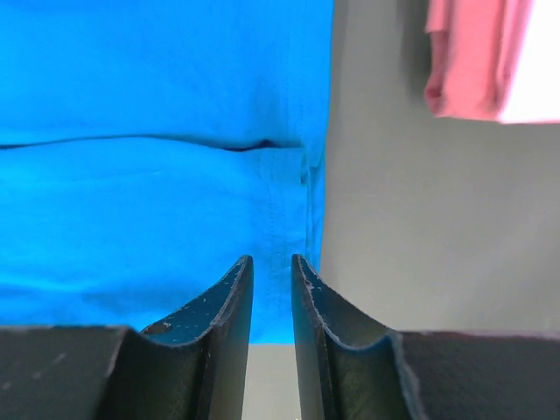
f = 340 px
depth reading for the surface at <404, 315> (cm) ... 20.5
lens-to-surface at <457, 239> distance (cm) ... 19.0
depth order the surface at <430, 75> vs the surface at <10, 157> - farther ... surface at <10, 157>
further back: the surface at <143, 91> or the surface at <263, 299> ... surface at <263, 299>
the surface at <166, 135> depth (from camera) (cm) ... 17.4
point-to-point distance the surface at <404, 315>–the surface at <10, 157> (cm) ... 23.8
